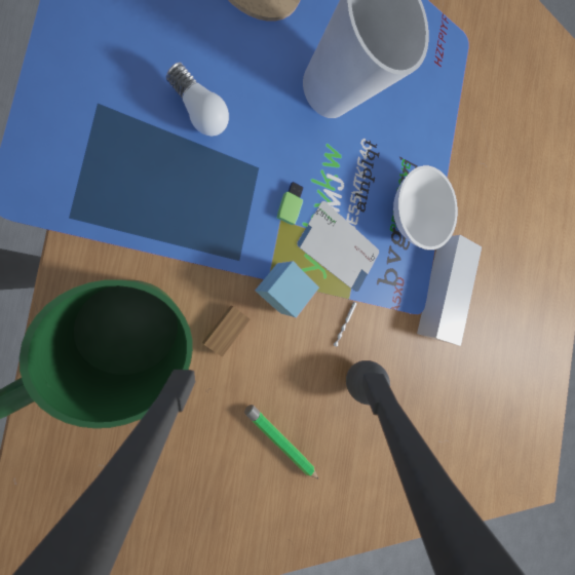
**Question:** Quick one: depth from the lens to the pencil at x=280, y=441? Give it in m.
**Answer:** Somewhere near 0.263m.

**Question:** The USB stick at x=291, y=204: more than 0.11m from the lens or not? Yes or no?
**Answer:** Yes.

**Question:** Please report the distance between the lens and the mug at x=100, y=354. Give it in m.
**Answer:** Estimated at 0.208m.

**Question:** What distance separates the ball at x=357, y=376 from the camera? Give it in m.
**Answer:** 0.274m or so.

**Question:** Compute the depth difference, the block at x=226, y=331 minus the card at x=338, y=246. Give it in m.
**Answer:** -0.052m, approximately.

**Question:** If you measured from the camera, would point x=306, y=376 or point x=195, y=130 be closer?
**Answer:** The nearer one is point x=195, y=130.

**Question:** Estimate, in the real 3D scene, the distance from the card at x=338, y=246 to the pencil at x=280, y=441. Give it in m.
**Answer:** It's about 0.192m.

